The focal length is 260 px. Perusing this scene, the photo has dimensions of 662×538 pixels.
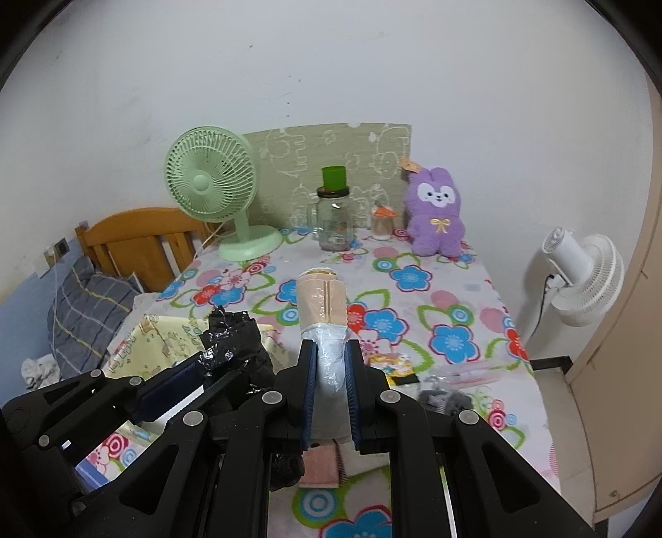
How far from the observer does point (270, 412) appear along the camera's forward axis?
2.82 inches

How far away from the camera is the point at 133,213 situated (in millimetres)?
717

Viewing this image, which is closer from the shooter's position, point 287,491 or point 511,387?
point 287,491

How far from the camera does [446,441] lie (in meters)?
0.062

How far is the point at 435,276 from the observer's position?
18.83 inches

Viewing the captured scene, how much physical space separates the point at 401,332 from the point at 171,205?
2.655 feet

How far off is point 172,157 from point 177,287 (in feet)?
0.954

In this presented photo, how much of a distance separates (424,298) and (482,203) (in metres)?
0.385

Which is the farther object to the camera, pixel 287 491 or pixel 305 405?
pixel 287 491

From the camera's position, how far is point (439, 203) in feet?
1.669

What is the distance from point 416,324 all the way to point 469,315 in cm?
10.0

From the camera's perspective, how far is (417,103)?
47.3cm

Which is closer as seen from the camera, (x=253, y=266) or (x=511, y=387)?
(x=511, y=387)

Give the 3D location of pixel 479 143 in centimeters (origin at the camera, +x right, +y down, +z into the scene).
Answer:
(38.3, -35.6, 49.4)

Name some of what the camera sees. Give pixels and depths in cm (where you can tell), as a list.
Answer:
- white fan (588, 273)
- small container (382, 221): 58.0 cm
- green desk fan (215, 182): 43.2 cm
- purple plush rabbit (434, 216): 51.1 cm

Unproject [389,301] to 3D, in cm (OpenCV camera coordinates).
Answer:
(10.2, 3.1, 42.6)

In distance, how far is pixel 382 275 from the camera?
49.5 centimetres

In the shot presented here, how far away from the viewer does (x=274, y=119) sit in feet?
1.786
